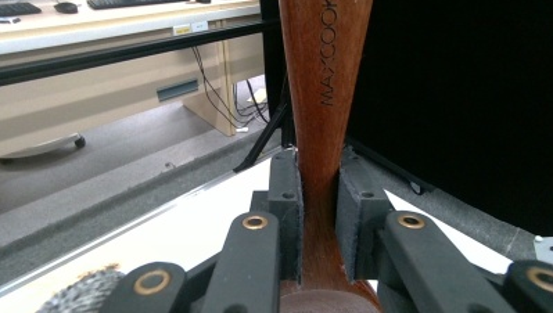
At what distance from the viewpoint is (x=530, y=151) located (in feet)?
3.103

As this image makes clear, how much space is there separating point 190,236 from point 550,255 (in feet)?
1.459

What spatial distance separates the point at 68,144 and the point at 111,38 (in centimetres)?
94.4

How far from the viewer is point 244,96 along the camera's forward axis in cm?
196.5

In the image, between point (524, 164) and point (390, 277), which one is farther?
point (524, 164)

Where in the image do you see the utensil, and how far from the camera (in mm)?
[322,164], 91 mm

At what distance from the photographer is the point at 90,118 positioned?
1.301m

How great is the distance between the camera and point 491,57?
2.926 ft

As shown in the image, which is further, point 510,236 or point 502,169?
point 510,236

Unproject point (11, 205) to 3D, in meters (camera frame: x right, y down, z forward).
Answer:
(-1.202, 0.224, 1.381)

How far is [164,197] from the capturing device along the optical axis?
1.444m

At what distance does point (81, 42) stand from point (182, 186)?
740 millimetres

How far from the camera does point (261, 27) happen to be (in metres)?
1.296

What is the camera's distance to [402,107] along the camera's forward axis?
3.963 ft

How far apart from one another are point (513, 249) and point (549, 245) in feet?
3.978

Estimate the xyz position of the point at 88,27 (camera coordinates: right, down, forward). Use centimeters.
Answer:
(-68.1, -46.8, 109.5)

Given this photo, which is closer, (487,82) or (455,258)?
(455,258)

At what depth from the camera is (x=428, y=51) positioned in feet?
3.344
